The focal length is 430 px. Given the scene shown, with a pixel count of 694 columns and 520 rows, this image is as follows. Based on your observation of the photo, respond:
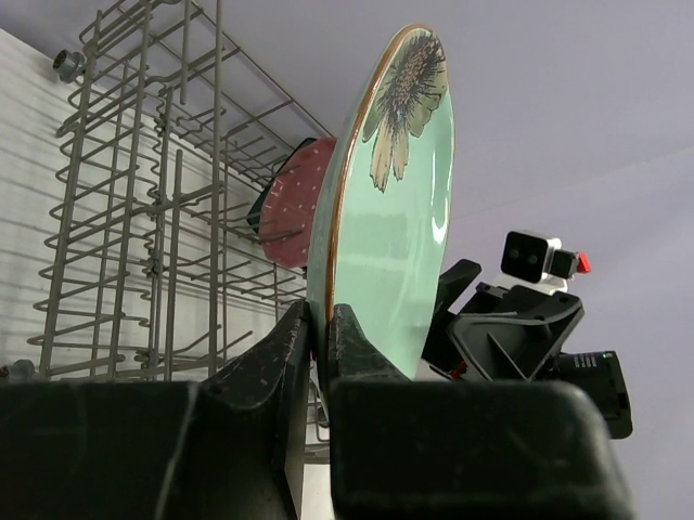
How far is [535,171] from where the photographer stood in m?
0.83

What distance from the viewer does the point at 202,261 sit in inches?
22.71

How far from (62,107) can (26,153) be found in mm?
76

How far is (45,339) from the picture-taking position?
338 millimetres

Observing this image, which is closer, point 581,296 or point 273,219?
point 273,219

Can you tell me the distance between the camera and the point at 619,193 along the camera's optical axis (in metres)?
0.84

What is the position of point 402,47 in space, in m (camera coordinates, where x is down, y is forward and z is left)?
(-0.079, 0.154, -0.023)

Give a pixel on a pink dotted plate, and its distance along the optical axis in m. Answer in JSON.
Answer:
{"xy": [291, 207], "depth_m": 0.626}

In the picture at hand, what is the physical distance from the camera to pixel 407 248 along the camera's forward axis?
21.5 centimetres

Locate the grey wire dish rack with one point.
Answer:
(129, 217)

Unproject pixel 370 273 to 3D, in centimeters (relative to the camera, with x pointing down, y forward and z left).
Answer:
(0.4, 18.7, -1.4)

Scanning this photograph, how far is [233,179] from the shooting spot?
2.212 feet

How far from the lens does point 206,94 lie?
557 millimetres

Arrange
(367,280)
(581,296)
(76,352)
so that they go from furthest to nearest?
1. (581,296)
2. (76,352)
3. (367,280)

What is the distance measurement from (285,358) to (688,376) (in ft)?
2.95

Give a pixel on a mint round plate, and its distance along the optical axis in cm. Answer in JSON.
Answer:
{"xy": [396, 217], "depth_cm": 20.2}

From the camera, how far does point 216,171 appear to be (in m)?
0.28

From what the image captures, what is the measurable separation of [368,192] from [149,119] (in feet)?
1.52

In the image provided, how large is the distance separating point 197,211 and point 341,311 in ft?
1.67

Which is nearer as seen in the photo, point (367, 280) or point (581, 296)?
point (367, 280)
